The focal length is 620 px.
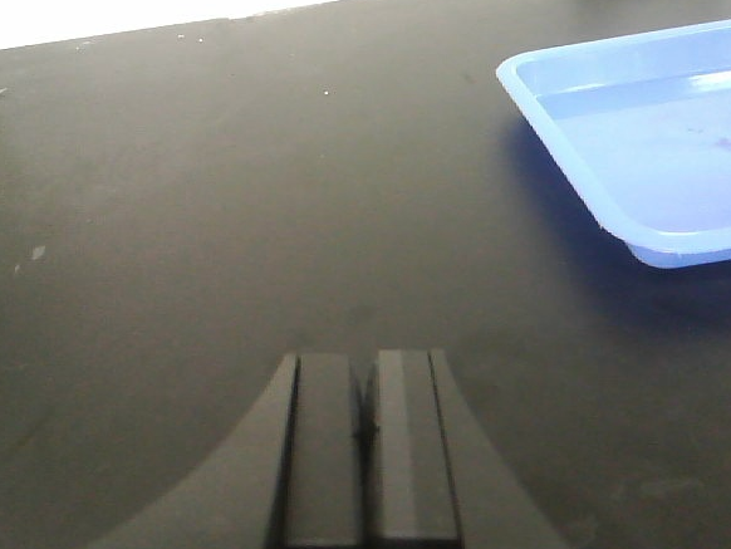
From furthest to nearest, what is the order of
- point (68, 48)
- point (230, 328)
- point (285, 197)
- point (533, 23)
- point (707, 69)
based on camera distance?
point (68, 48) → point (533, 23) → point (707, 69) → point (285, 197) → point (230, 328)

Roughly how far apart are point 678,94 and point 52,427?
448mm

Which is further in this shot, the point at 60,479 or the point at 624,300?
the point at 624,300

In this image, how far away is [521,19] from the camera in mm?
628

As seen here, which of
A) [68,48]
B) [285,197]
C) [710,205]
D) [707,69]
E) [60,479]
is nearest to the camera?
[60,479]

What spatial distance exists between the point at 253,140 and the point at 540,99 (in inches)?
8.90

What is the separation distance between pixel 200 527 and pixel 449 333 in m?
0.234

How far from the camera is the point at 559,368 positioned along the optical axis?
27.1cm

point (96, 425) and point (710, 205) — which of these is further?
point (710, 205)

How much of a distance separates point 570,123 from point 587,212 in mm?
112

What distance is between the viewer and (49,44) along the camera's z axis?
760 millimetres

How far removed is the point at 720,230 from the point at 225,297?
0.247 m

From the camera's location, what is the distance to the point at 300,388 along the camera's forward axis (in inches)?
4.02

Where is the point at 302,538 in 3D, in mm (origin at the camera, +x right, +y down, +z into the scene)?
(-7, 31, 75)

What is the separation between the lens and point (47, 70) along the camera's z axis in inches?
26.74

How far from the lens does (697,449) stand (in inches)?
9.24

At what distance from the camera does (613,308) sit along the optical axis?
0.960ft

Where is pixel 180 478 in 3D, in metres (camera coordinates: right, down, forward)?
(-0.073, 0.080, 0.250)

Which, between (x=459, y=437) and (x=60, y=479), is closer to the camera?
(x=459, y=437)

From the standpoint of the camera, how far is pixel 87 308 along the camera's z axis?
346 mm

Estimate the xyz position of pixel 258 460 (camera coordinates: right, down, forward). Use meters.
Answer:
(-0.014, 0.024, 0.083)

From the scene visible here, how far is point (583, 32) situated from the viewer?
1.892 ft
